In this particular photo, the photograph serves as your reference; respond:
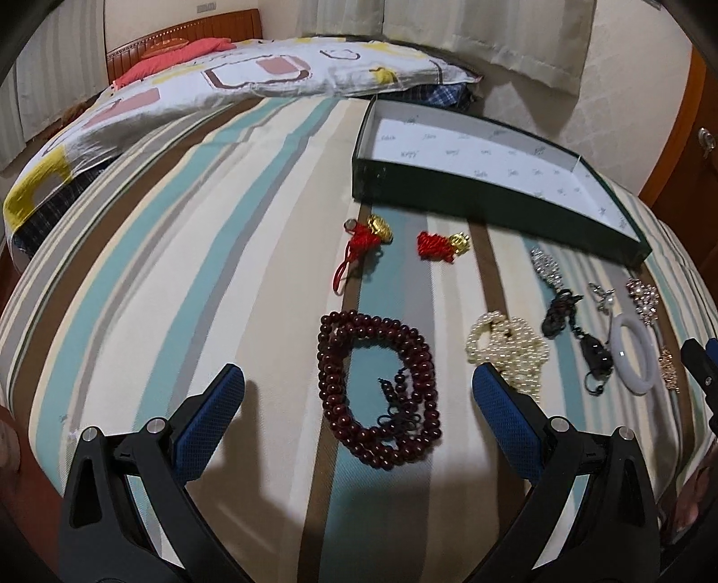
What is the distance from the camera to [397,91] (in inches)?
25.58

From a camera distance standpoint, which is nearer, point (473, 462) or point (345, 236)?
point (473, 462)

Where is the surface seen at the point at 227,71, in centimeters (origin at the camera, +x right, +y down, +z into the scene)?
(-31.7, -52.8, 45.4)

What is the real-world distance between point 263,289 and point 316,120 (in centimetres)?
26.0

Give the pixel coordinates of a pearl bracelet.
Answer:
[512,345]

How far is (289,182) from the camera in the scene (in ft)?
0.68

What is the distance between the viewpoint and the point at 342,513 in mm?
84

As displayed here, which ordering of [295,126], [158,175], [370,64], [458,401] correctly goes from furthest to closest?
[370,64], [295,126], [158,175], [458,401]

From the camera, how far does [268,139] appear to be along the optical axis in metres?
0.26

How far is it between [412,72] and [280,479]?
3.013 feet

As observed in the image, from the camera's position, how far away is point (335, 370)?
0.12 m

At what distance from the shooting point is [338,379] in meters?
0.12

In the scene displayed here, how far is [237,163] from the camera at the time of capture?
0.23m

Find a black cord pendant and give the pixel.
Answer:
[560, 314]

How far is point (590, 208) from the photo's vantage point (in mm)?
251

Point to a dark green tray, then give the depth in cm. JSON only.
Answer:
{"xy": [448, 197], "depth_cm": 18.3}

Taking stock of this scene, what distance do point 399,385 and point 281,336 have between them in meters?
0.06

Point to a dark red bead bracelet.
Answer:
(377, 390)

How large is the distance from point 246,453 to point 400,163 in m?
0.18

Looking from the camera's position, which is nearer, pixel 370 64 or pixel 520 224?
pixel 520 224

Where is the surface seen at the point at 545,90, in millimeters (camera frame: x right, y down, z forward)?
(626, -668, 582)
